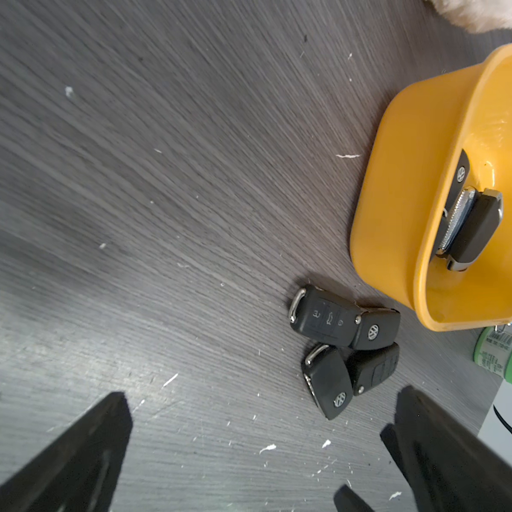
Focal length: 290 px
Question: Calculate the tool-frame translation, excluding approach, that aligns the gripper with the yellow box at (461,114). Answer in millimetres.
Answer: To line the gripper up with the yellow box at (461,114) in its own frame, it should move 105 millimetres to the right and 79 millimetres up.

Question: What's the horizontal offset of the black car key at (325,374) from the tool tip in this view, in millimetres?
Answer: For the black car key at (325,374): 50 millimetres to the right.

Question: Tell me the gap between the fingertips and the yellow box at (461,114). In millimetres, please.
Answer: 165 millimetres, roughly.

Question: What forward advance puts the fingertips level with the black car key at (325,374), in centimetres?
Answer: About 9.1 centimetres.

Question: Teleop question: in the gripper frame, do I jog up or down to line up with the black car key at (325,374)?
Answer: In gripper coordinates, pointing straight at the black car key at (325,374) requires the gripper to move down.

